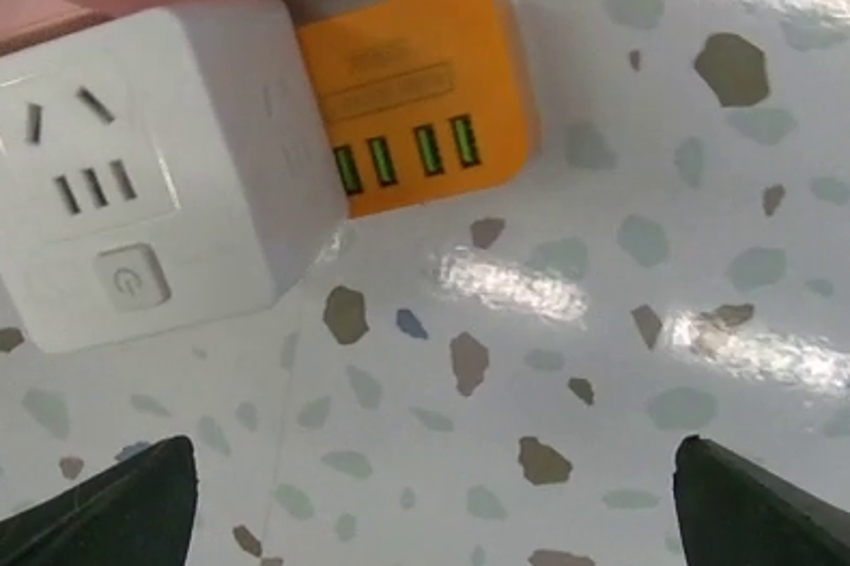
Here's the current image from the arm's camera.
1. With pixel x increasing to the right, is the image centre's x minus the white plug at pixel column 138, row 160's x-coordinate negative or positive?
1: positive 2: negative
1
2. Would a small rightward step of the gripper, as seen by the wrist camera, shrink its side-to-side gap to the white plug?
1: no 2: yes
1
